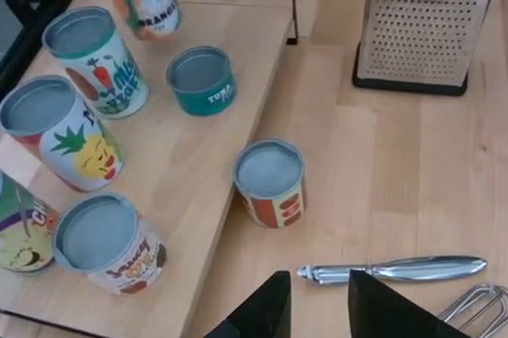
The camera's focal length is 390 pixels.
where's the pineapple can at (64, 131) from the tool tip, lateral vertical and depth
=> 18.0 centimetres to the left, 1.8 centimetres up, 20.5 centimetres forward
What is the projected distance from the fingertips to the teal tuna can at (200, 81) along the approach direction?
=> approx. 30.5 centimetres
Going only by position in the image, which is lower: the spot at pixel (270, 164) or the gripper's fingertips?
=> the gripper's fingertips
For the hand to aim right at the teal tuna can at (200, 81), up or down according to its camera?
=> up
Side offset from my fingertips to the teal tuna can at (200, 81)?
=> 9.2 centimetres to the left
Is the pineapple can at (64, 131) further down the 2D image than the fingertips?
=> no
